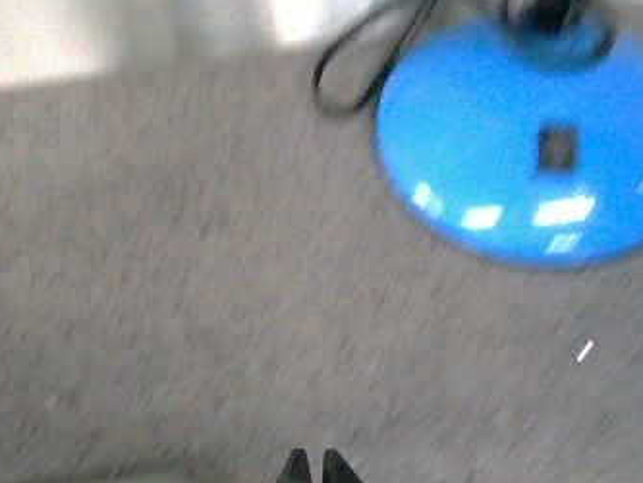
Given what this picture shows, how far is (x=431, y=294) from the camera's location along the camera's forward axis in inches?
12.87

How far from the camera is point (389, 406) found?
11.70 inches

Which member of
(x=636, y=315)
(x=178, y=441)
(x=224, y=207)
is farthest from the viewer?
(x=224, y=207)

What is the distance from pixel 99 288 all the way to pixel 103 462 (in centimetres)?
7.9

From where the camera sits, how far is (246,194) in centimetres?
35.6

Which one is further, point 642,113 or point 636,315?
point 642,113

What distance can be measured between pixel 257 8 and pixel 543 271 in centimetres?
18.9

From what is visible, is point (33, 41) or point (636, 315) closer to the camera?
point (636, 315)

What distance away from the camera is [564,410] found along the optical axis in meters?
0.297

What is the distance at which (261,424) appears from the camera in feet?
0.957

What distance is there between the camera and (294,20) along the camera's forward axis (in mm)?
384

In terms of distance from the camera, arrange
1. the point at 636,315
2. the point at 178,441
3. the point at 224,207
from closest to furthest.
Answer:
the point at 178,441
the point at 636,315
the point at 224,207

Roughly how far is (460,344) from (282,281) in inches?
3.05

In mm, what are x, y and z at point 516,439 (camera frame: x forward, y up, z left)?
(290, -74, -72)

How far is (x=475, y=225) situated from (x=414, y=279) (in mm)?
34

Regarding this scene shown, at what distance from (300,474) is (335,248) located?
9.87 inches

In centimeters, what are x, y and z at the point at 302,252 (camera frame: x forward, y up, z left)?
(33.8, -0.5, 0.9)

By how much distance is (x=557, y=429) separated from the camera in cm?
29.3

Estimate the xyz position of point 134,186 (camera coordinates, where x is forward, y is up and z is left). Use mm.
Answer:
(358, 26, 88)

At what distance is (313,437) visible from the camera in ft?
0.949

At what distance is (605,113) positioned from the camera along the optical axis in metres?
0.347

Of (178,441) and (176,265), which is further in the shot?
(176,265)

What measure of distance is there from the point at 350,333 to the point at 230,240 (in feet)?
0.227
